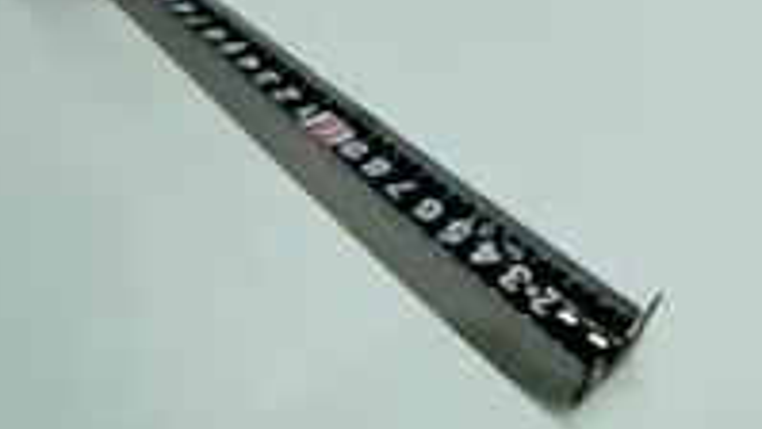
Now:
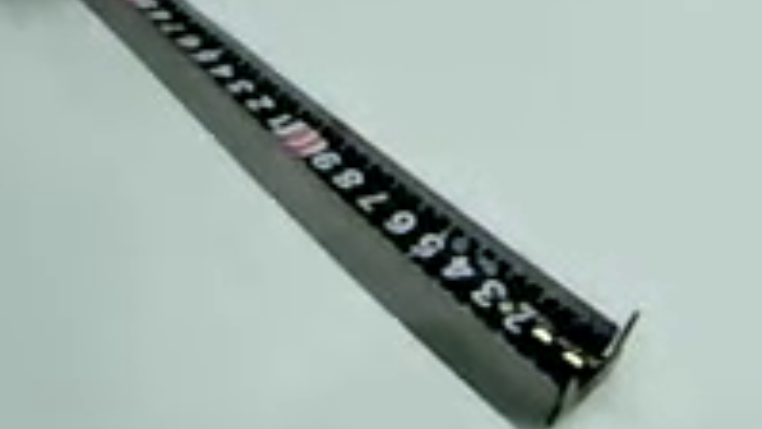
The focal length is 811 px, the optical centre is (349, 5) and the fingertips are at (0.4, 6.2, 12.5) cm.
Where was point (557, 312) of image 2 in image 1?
[582, 295]
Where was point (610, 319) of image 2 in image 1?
[633, 302]
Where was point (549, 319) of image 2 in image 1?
[574, 302]
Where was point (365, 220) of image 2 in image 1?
[394, 207]
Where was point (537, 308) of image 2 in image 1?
[562, 292]
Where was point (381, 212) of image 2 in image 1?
[408, 199]
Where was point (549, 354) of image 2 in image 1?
[574, 335]
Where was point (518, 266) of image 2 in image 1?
[543, 251]
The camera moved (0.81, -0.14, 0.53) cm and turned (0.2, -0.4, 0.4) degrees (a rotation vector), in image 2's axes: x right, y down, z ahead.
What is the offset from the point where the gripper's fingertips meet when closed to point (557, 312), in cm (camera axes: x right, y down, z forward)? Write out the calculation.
Same point in image 1: (582, 295)
Lens distortion: noticeable, but triangulation still works here
With the camera's turn undone = (582, 295) rotated by (-0.2, 0.4, -0.4) degrees = (590, 297)
Parallax in x = 590 - 557 = 33 px
Pixels from centre = 590 - 349 = 241 px
Depth = (focal length * move right - pixels from centre * move ahead) / parallax = (811 * 0.81 - 241 * 0.53) / 33 = (656.91 - 127.73) / 33 = 529.18 / 33 = 16.0 cm
Right of the camera ≈ 4.4 cm
Down from the camera ≈ 6.5 cm
From the fingertips = (right, down, depth) - fingertips = (4.4, 6.5, 16.0) - (0.4, 6.2, 12.5) = (4.0, 0.3, 3.5) cm
Between the fingers? no
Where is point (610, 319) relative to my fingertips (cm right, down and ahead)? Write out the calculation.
Same point in image 1: (633, 302)
Lens distortion: noticeable, but triangulation still works here
With the camera's turn undone = (633, 302) rotated by (-0.2, 0.4, -0.4) degrees = (642, 304)
Parallax in x = 642 - 610 = 32 px
Pixels from centre = 642 - 349 = 293 px
Depth = (focal length * move right - pixels from centre * move ahead) / parallax = (811 * 0.81 - 293 * 0.53) / 32 = (656.91 - 155.29) / 32 = 501.62 / 32 = 15.7 cm
Right of the camera ≈ 5.5 cm
Down from the camera ≈ 6.7 cm
From the fingertips = (right, down, depth) - fingertips = (5.5, 6.7, 15.7) - (0.4, 6.2, 12.5) = (5.1, 0.5, 3.2) cm
Between the fingers? no
